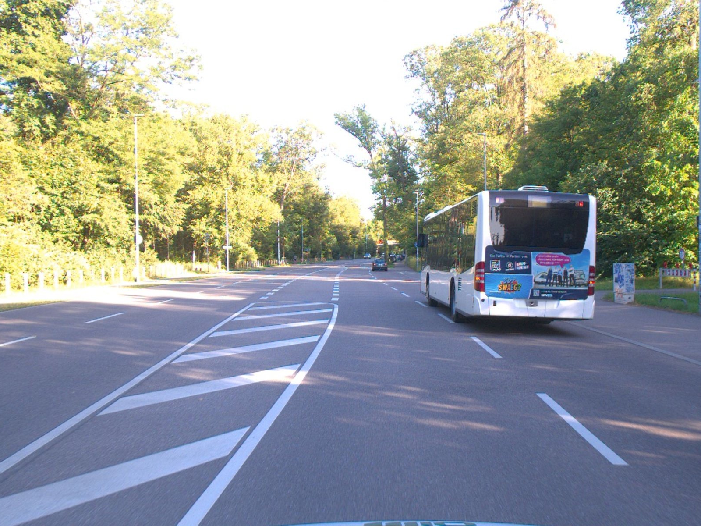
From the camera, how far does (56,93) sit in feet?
151

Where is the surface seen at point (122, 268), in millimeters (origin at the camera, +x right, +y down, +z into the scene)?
(-14029, 302, 44352)

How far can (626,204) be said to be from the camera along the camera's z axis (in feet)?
125

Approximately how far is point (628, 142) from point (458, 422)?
40193mm

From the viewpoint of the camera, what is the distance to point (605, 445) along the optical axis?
5.89 metres

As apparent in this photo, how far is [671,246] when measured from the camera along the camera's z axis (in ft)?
126

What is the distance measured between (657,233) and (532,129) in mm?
23508

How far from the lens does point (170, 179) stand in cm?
5173

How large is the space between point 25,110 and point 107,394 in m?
45.0

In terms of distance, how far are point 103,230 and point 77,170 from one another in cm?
376

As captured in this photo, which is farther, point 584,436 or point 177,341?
point 177,341

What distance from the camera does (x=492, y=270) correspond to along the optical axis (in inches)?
534

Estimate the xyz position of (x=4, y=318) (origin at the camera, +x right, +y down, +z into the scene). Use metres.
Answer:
(-8.01, 1.21, 16.80)

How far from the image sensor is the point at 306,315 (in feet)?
60.2

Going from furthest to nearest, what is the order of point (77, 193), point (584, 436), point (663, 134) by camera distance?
1. point (663, 134)
2. point (77, 193)
3. point (584, 436)

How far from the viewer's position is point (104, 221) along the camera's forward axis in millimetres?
43126

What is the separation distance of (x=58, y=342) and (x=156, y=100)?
1686 inches

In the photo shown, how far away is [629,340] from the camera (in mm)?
13363

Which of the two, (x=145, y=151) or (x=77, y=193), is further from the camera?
(x=145, y=151)

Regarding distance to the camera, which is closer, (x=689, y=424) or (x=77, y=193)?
(x=689, y=424)

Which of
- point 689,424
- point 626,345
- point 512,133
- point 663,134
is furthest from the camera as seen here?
point 512,133

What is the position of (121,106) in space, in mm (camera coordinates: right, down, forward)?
(-18477, -12063, 57931)

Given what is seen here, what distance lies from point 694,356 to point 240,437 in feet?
27.2
